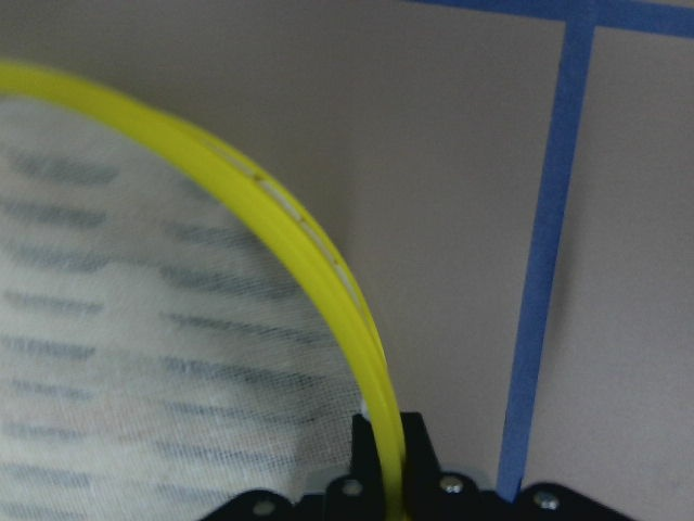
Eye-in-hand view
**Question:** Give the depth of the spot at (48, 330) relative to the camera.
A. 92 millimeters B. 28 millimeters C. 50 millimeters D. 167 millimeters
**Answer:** D. 167 millimeters

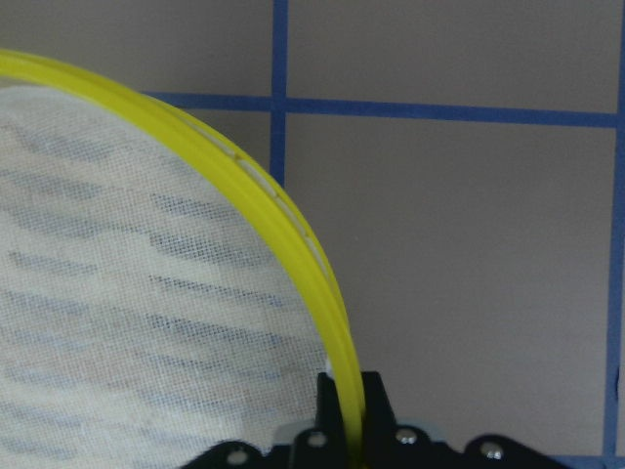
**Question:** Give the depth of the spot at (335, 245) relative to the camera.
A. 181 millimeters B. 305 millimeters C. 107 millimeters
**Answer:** B. 305 millimeters

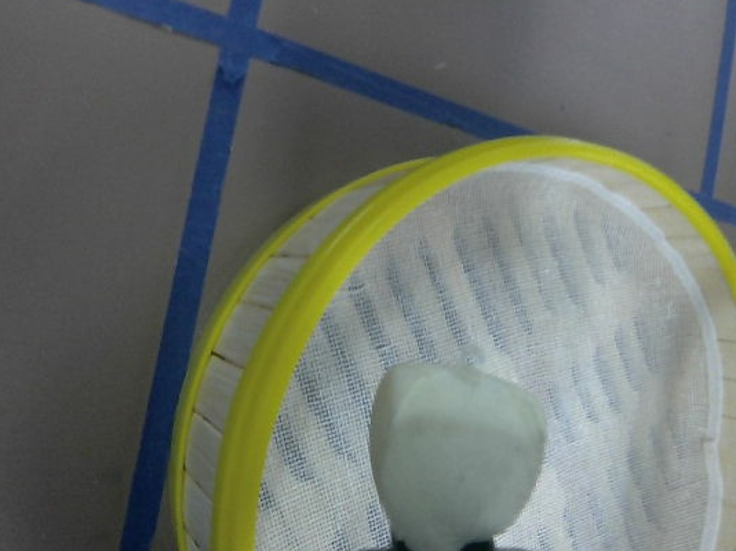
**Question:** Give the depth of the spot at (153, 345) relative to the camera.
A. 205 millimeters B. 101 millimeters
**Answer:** A. 205 millimeters

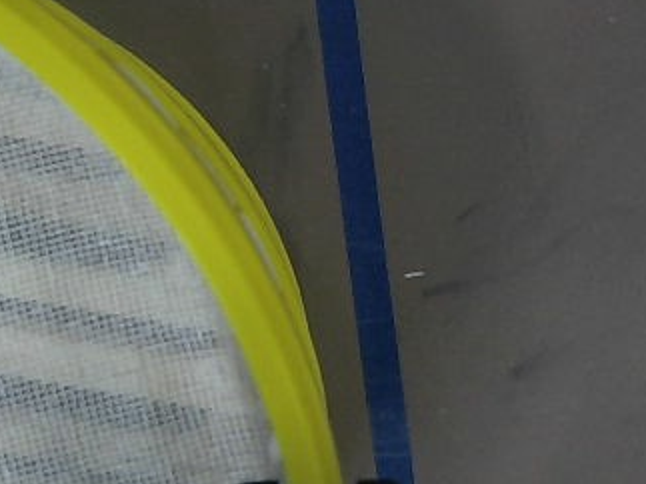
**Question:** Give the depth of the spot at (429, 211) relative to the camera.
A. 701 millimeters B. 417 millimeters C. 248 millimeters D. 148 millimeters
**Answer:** C. 248 millimeters

